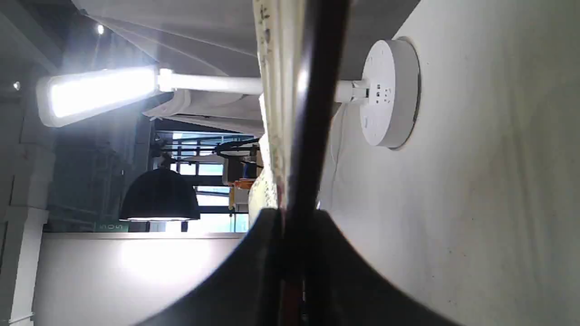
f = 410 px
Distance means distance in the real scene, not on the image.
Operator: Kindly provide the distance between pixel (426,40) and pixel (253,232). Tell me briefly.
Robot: The distance is about 0.44 metres.
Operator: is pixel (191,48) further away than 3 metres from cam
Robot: nope
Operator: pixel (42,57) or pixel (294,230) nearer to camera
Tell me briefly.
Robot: The closer one is pixel (294,230).
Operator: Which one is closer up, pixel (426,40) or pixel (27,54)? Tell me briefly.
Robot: Pixel (426,40) sits closer.
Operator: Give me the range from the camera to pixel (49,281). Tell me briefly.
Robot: About 4.24 metres.
